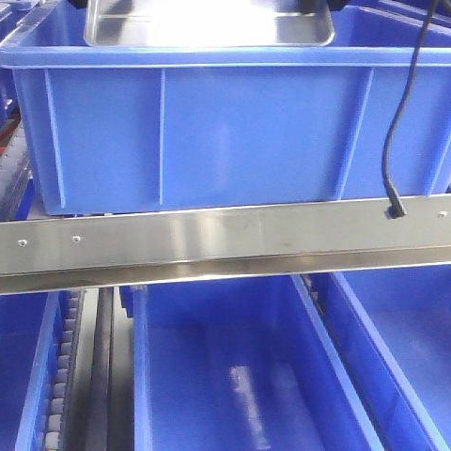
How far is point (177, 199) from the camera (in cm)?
49.3
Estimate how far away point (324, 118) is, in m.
0.456
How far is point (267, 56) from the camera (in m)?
0.404
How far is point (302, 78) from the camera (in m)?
0.432
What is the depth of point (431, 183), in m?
0.502
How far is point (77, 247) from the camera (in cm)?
50.6
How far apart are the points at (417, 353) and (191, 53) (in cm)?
90.9
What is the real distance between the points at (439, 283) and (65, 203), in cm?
94.9
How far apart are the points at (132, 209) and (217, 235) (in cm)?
9.9
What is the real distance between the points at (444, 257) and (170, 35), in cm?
42.5
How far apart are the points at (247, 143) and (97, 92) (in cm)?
15.2
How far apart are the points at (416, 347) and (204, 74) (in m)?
0.886
